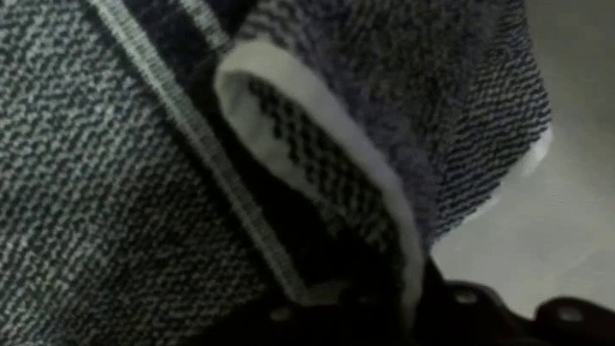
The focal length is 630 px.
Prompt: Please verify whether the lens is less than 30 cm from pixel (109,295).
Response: yes

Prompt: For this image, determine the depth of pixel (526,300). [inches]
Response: Depth: 10.5 in.

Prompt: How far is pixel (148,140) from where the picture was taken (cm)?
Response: Close to 18.2 cm.

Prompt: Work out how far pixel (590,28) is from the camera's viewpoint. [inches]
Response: I'd estimate 10.4 in.

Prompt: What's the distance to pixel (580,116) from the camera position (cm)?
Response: About 26.7 cm from the camera.

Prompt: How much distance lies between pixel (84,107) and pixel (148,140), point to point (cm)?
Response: Just about 2.0 cm.

